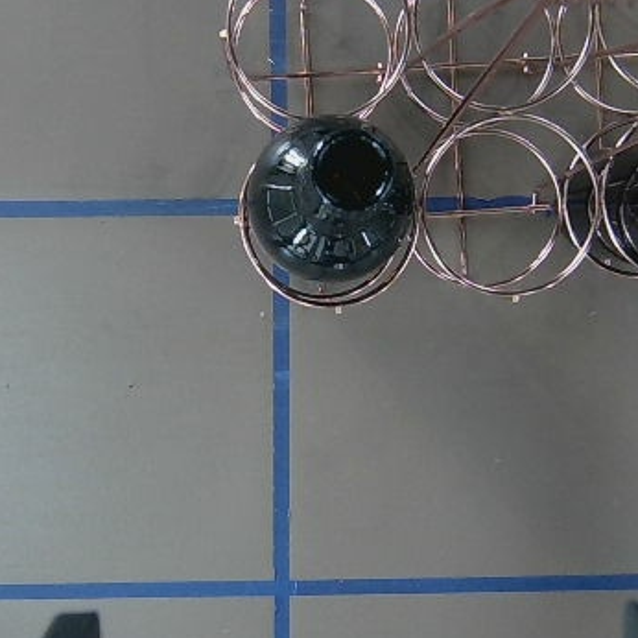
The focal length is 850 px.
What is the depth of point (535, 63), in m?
0.51
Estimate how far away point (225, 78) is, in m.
0.51
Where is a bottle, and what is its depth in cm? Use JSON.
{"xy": [329, 209], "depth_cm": 26.5}
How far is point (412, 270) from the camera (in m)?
0.52
